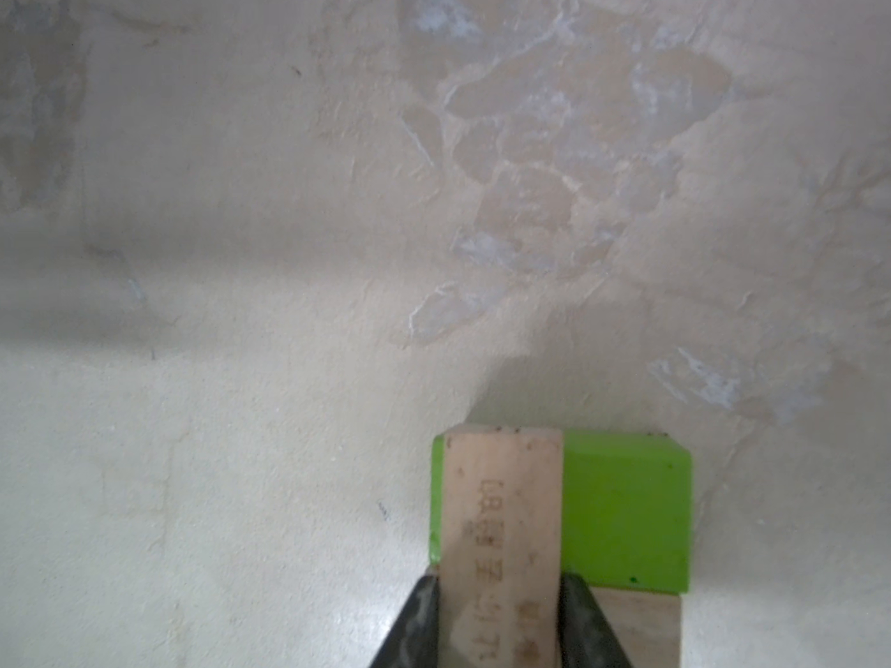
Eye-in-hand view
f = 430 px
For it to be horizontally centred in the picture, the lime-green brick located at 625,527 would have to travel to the left.
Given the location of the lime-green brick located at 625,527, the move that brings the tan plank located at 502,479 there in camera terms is 28 mm right, 12 mm down and 9 mm forward.
